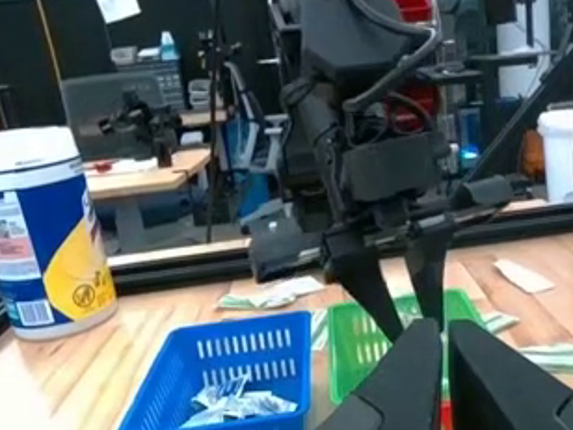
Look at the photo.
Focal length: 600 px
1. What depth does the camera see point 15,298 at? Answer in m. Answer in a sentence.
The distance between the lens and point 15,298 is 0.64 m.
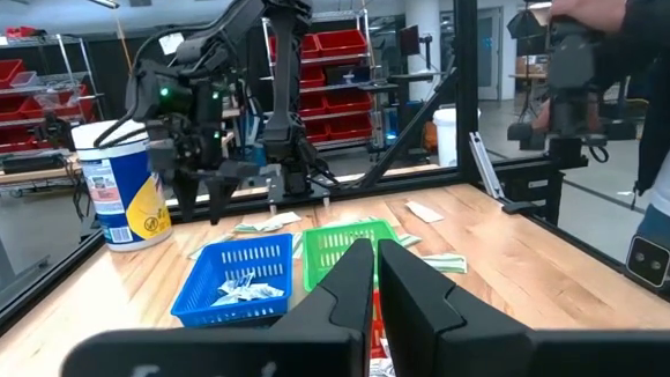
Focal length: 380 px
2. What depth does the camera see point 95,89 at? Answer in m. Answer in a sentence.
The distance between the lens and point 95,89 is 3.22 m.
